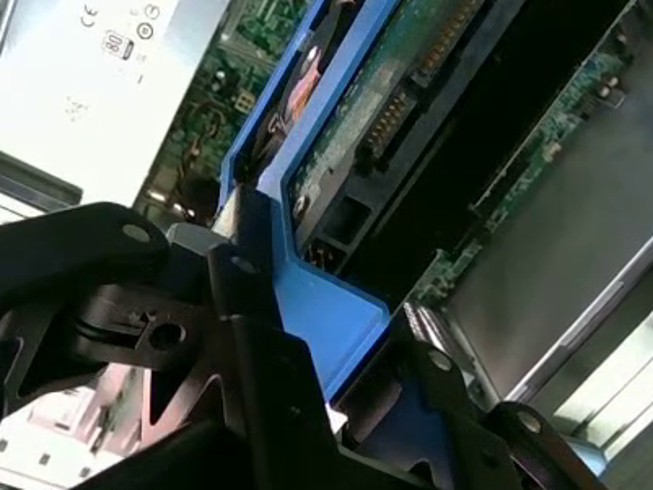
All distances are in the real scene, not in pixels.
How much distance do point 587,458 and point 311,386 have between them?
589 millimetres

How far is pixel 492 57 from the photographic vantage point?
4.88 inches

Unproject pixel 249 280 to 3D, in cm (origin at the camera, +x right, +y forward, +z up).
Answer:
(-1.3, 11.0, -0.6)

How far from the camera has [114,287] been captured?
0.097m

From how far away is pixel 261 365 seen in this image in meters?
0.087

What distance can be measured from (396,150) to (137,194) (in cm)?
19.6

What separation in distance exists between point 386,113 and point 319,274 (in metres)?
0.034

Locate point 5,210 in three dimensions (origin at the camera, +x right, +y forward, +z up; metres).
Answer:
(-0.144, 0.277, 0.016)

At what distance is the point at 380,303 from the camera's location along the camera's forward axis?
0.434 feet

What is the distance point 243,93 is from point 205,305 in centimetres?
33.1

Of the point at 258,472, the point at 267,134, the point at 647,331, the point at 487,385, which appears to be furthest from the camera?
the point at 647,331

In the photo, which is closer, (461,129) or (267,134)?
(461,129)

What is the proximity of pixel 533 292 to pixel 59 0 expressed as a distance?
31.1cm

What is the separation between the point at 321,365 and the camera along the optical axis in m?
0.135

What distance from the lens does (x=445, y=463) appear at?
0.095 m

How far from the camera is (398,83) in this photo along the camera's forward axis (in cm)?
12.8

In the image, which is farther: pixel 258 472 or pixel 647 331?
pixel 647 331

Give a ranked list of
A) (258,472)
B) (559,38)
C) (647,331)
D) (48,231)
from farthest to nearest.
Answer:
(647,331), (559,38), (48,231), (258,472)

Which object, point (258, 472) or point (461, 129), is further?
point (461, 129)

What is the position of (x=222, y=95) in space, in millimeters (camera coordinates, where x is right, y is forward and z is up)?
(-68, 420, 96)

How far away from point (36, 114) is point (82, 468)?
41.4 centimetres

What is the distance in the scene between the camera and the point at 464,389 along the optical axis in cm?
12.2

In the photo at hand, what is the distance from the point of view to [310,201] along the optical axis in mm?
144
